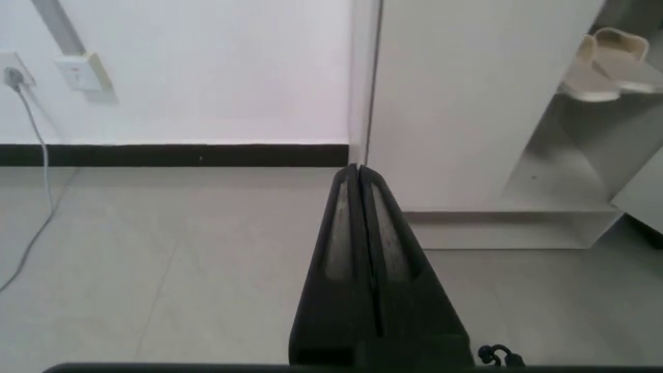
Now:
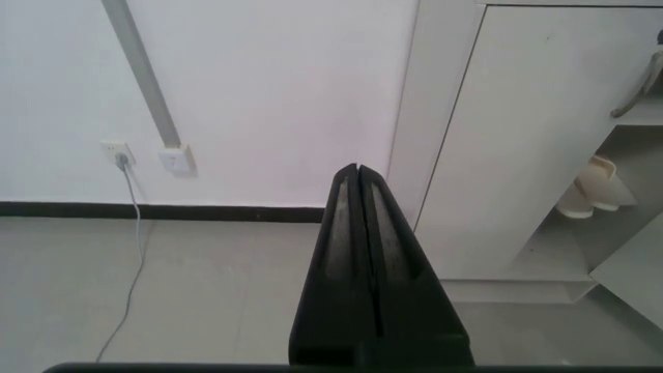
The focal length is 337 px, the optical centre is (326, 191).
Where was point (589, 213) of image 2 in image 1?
[616, 95]
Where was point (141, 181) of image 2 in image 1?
[49, 110]
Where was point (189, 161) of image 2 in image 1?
[99, 76]
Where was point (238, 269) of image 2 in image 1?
[170, 217]
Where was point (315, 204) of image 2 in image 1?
[269, 140]
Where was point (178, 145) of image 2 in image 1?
[81, 52]
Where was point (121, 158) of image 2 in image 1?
[12, 73]
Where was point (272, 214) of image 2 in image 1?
[216, 154]
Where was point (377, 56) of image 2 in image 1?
out of view
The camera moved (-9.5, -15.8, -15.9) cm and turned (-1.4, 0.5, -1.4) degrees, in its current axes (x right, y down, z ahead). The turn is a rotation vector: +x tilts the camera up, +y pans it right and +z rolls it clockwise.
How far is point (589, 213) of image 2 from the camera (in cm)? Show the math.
In image 1: (616, 95)
Lens distortion: too large to triangulate
Depth by eye ≈ 55.9 cm
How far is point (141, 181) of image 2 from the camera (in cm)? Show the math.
In image 1: (49, 110)
Lens distortion: small
Without the rotation = (49, 110) rotated by (1.4, -0.5, 1.4) degrees = (44, 94)
Parallax in x = 44 - 141 = -97 px
Pixels from centre = 44 - 326 = -282 px
Depth = (focal length * move right - pixels from centre * move ahead) / parallax = (337 * (-9.5) - (-282) * (-15.9)) / (-97) = (-3201.5 - 4483.8) / (-97) = -7685.3 / (-97) = 79.2 cm
